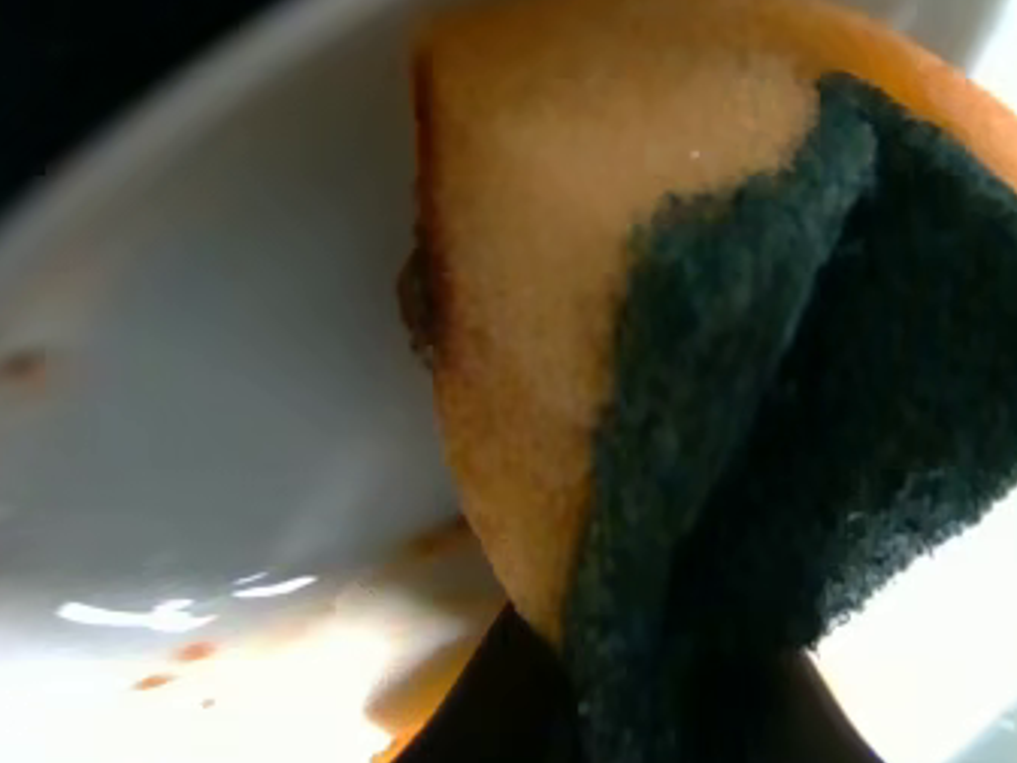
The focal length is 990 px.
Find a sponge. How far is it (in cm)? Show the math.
Location: (779, 337)
Edges: (416, 65), (918, 552)
Size in pixels = sqrt((918 - 416)^2 + (552 - 65)^2) = 699 px
Real size: about 5.6 cm
Depth = focal length * real size / size in pixels = 990 * 5.6 / 699 = 7.9 cm
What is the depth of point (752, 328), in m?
0.07
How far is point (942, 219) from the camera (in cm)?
7.8
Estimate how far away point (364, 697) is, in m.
0.11
